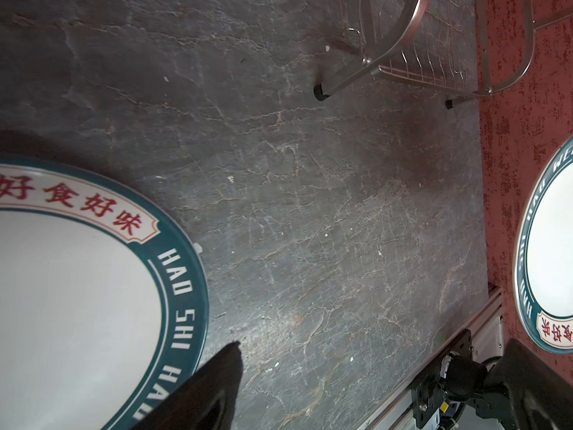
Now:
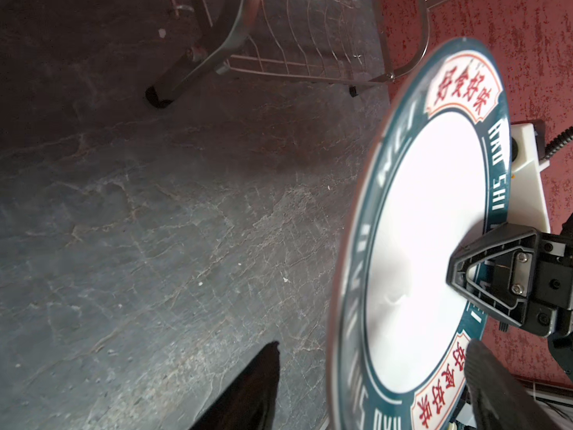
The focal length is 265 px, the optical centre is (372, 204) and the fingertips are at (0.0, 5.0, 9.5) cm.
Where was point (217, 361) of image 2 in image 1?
[328, 299]
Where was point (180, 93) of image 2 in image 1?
[336, 90]
